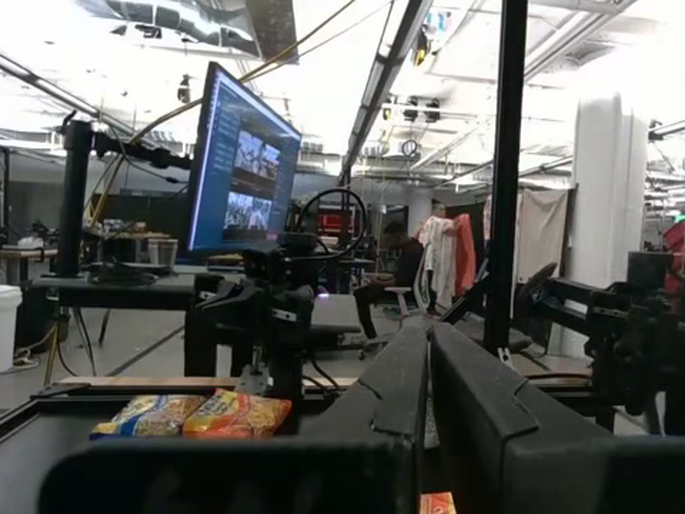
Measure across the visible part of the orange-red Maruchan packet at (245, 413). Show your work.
True size ≈ 12.9 cm
Edges: (193, 413), (287, 413)
Size in pixels = 287 - 193 = 94 px
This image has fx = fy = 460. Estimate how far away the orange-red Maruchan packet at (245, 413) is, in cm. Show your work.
Depth = focal length × true size / size in pixels = 460 × 12.9 / 94 = 63.1 cm
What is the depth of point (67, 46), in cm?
447.3
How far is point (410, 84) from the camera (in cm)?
525.8
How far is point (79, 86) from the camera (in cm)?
471.5
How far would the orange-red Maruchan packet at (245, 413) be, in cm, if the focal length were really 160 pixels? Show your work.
Depth = focal length × true size / size in pixels = 160 × 12.9 / 94 = 22.0 cm
